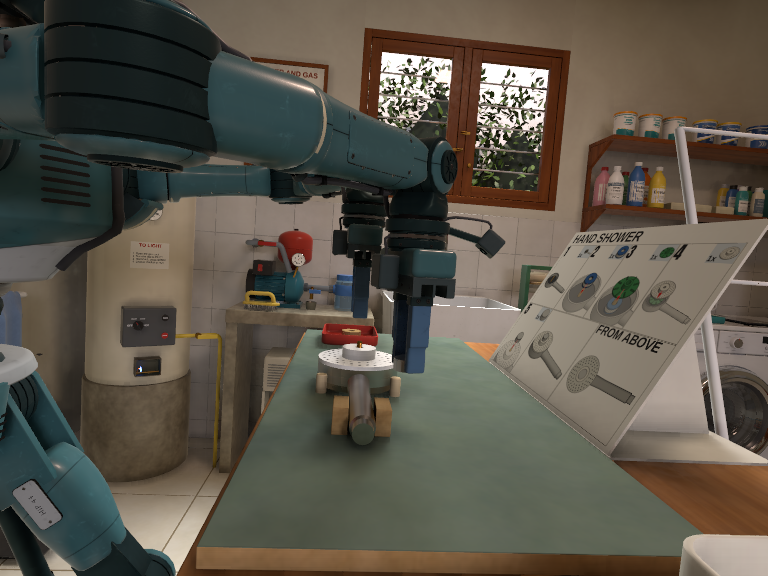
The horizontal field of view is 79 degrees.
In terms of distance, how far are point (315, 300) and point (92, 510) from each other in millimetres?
1780

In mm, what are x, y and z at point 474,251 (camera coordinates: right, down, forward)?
(491, -198, 2543)

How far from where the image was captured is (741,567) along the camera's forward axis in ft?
0.81

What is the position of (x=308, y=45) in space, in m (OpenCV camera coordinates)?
(-0.385, -1.237, 2.393)

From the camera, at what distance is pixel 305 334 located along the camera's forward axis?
3.264 feet

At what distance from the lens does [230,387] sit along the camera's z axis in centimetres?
212.0

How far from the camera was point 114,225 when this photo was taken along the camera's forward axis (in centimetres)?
60.6

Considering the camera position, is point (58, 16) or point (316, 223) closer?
point (58, 16)

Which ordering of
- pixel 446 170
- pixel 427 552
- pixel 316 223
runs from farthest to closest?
pixel 316 223 > pixel 446 170 > pixel 427 552

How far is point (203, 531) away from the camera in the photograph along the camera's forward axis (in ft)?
1.06

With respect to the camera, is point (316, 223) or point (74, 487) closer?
point (74, 487)

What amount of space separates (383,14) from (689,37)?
1.66 m

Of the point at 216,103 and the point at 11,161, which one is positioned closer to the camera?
the point at 216,103

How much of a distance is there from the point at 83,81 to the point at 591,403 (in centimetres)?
57.3

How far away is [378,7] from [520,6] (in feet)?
2.45

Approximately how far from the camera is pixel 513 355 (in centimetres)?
82.8

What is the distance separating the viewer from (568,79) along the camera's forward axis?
2.51 meters

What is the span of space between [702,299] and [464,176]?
2098 millimetres

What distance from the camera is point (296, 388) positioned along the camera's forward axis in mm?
614

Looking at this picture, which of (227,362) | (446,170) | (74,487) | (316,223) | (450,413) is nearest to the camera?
(446,170)

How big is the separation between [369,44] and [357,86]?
0.22 meters

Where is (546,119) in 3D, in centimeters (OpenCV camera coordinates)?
(87.3, -90.5, 252.0)

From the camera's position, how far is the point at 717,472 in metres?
0.48
